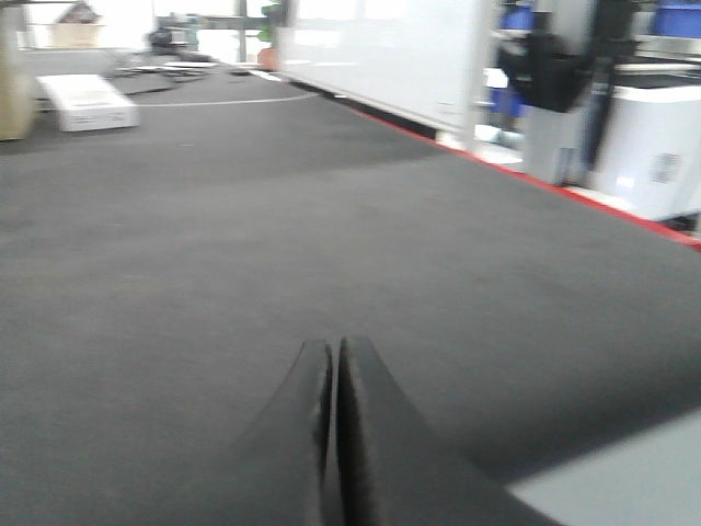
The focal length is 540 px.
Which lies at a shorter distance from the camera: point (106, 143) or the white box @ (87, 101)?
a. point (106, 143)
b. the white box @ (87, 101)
a.
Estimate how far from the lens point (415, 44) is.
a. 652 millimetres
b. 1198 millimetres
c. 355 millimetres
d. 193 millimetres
b.
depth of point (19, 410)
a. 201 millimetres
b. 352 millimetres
b.
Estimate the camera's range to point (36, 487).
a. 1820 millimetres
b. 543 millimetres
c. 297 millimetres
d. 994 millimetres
c.
